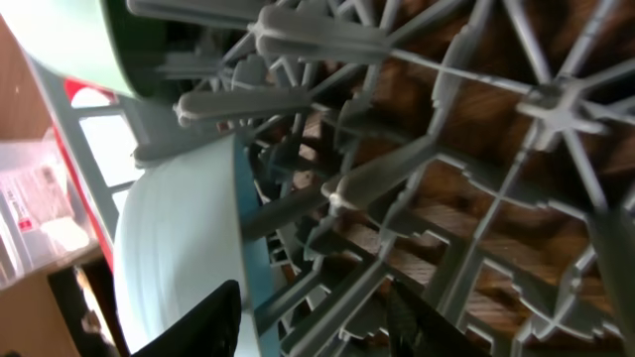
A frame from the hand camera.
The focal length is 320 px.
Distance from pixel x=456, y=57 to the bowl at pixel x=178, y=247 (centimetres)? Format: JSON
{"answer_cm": 13.1}

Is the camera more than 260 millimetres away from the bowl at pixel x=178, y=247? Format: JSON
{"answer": false}

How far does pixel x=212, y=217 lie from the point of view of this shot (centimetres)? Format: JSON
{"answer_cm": 11.4}

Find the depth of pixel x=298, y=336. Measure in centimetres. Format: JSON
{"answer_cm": 13.8}

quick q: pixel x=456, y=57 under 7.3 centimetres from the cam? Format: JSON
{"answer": false}

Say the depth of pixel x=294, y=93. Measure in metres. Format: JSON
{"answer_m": 0.172}

